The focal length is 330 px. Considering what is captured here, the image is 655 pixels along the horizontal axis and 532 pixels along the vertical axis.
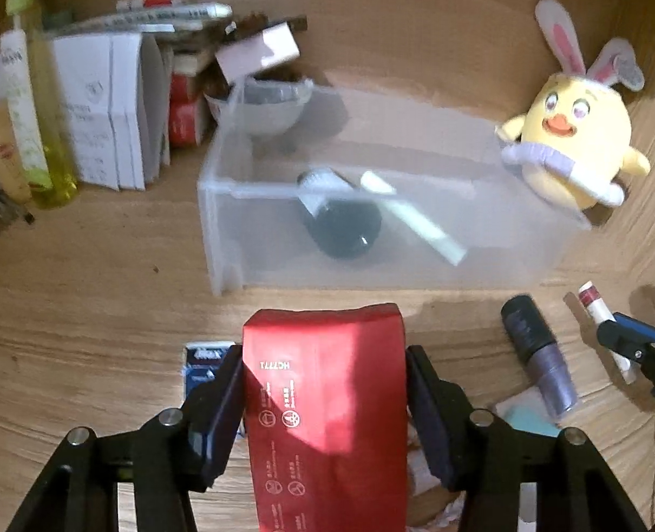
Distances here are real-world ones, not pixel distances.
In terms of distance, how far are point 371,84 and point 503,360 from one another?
1.081 ft

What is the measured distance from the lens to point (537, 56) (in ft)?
1.03

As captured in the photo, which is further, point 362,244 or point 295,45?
point 295,45

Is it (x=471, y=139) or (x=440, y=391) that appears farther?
(x=471, y=139)

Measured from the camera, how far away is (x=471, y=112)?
0.39 meters

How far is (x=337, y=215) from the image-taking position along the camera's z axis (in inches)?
6.12

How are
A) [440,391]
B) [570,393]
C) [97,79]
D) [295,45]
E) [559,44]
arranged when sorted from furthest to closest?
1. [559,44]
2. [295,45]
3. [97,79]
4. [570,393]
5. [440,391]

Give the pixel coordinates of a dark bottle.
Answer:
(341, 223)

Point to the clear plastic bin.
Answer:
[230,239]

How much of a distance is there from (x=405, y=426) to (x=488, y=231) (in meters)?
0.13

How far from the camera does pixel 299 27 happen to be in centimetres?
28.1

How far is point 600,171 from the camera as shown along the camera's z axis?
0.27 metres

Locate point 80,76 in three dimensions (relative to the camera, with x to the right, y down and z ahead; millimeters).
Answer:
(-181, -140, 163)

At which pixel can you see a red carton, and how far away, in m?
[328, 439], 0.087 m

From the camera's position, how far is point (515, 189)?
0.27 m

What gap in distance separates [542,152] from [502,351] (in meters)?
0.24

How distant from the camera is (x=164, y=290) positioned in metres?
0.18

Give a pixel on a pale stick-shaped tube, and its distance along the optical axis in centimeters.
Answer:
[414, 217], 16.3 centimeters

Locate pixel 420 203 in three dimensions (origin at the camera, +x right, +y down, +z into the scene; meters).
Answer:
(0.045, -0.031, 0.155)

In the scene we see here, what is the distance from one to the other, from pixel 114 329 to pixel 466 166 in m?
0.34

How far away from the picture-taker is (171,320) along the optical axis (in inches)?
6.70

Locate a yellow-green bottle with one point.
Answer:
(44, 98)
